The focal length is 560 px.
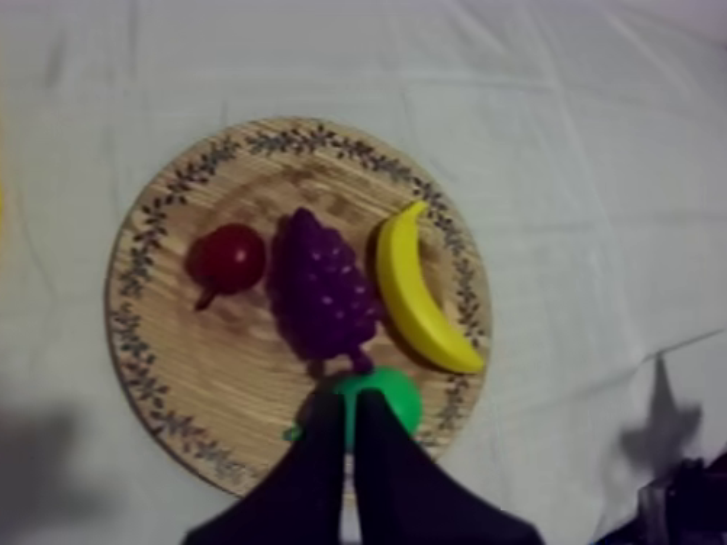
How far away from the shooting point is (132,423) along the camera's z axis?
371 mm

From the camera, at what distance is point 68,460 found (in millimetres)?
345

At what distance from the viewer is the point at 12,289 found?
357 mm

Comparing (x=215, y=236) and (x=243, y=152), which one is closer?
(x=215, y=236)

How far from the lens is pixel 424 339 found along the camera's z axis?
0.446 meters

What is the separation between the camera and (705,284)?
0.698 meters

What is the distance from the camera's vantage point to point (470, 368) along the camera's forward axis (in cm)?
45.9

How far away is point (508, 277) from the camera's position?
1.779 feet

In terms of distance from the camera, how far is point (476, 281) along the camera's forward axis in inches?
20.02

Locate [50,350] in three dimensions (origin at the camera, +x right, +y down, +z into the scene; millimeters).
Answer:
(-227, 56, 359)

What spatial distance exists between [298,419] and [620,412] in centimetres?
36.9

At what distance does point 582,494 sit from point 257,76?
0.523m

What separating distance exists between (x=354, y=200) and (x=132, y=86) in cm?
22.1

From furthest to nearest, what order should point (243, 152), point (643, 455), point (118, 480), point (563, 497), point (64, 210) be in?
point (643, 455)
point (563, 497)
point (243, 152)
point (64, 210)
point (118, 480)

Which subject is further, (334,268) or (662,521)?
(662,521)

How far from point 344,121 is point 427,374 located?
24.3cm

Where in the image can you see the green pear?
(391,393)

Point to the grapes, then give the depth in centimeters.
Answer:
(322,283), 39.9 centimeters

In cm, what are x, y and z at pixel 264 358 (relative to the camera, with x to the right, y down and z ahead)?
(-7.5, 6.6, 42.3)
